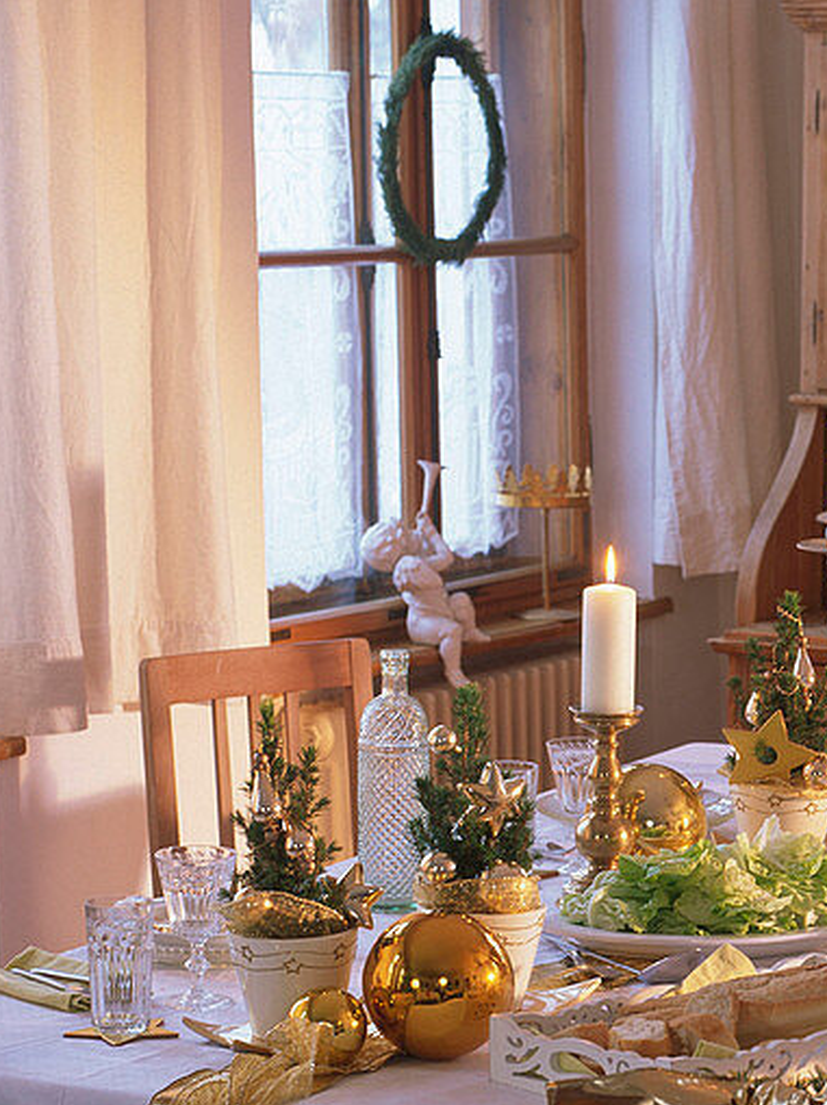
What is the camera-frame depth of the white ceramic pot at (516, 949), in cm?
225.8
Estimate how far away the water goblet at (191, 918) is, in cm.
241.2
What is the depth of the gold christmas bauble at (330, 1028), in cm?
214.1
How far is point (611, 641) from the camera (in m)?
2.469
